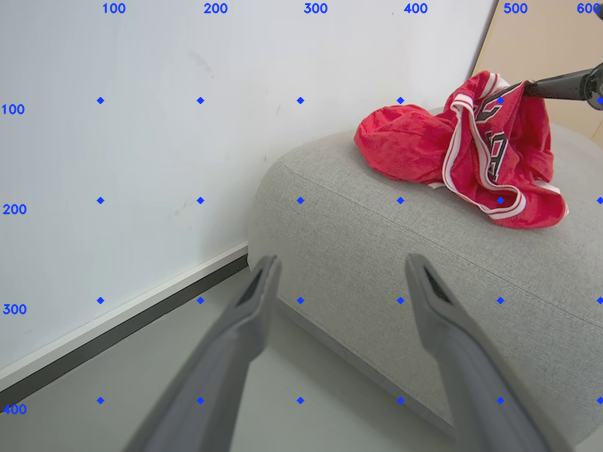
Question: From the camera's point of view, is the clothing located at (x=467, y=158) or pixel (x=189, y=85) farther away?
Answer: Pixel (x=189, y=85) is the more distant one.

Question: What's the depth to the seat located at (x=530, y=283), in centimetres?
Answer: It's 30.5 centimeters away.

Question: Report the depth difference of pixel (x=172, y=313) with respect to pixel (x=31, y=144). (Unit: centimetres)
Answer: Pixel (x=172, y=313) sits 26.3 centimeters further back.

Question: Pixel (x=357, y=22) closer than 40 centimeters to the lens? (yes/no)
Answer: no

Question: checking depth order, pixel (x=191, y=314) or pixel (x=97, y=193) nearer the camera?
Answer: Pixel (x=97, y=193) is in front.

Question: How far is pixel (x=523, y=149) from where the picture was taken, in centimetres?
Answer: Close to 37.0 centimeters.

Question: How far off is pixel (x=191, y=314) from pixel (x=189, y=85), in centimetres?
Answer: My estimate is 40.2 centimeters.

